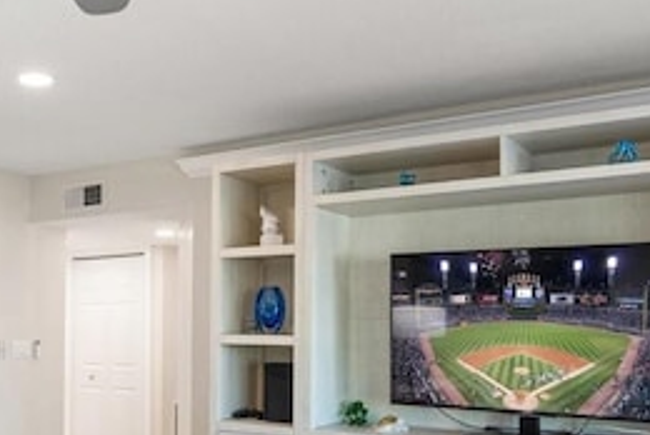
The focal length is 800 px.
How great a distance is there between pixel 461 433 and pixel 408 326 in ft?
1.69

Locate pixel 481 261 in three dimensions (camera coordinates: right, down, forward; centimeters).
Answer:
(63, 20, 354)

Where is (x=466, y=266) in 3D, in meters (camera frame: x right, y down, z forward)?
(0.57, 0.22, 3.56)

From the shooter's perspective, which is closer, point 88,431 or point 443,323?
point 443,323

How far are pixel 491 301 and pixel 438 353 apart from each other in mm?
310

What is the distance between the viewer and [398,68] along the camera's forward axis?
3.29 m

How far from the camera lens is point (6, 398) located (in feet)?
15.6

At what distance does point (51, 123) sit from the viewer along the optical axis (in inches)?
152

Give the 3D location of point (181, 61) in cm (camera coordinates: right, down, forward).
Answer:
(-55, -58, 308)

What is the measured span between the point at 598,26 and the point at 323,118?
1.35 m

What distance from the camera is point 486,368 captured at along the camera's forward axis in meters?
3.46

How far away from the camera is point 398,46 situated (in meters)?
3.05

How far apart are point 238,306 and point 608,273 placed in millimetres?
1668

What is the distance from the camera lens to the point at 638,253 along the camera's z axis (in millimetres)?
3277

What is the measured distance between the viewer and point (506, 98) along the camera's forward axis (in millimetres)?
3717

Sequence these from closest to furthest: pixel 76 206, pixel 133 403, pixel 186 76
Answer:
pixel 186 76, pixel 76 206, pixel 133 403

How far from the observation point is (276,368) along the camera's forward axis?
378 cm

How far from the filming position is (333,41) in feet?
9.72

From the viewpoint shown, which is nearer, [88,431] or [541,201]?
[541,201]

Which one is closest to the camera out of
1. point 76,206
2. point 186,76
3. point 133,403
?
point 186,76

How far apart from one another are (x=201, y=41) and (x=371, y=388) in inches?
74.4

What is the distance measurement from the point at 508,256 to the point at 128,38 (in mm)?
1754

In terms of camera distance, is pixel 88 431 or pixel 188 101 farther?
pixel 88 431
